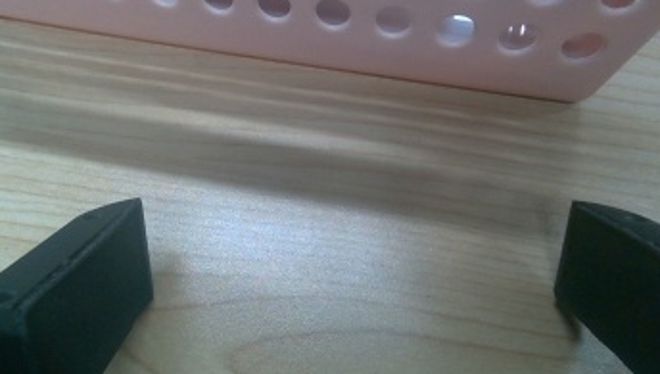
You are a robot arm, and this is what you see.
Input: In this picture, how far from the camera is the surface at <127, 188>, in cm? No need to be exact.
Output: 11
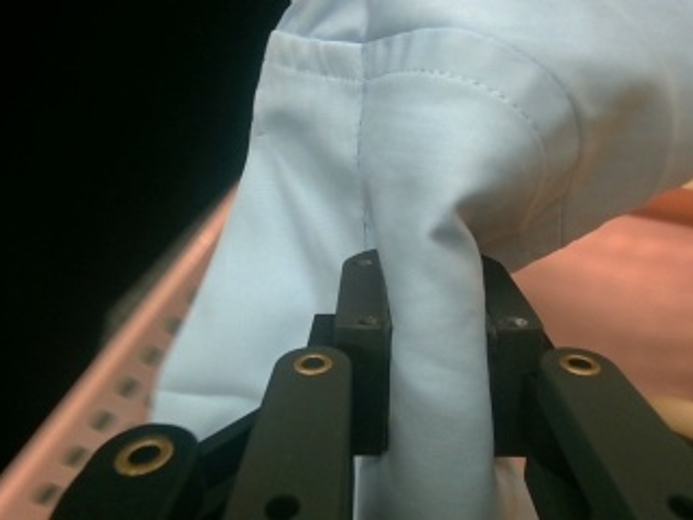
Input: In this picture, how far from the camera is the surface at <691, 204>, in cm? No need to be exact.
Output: 21
